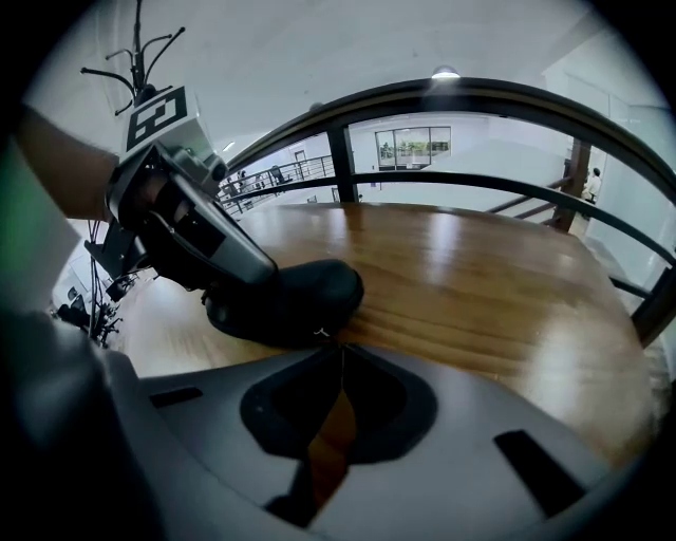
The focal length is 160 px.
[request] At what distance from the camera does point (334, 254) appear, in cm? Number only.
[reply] 23.5
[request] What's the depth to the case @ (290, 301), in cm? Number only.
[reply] 10.6
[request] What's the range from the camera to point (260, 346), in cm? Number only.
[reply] 13.3
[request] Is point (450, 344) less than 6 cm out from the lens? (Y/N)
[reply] N
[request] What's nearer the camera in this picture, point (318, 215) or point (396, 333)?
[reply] point (396, 333)
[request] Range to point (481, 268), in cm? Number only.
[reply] 15.2
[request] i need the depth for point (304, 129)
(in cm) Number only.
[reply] 42.0
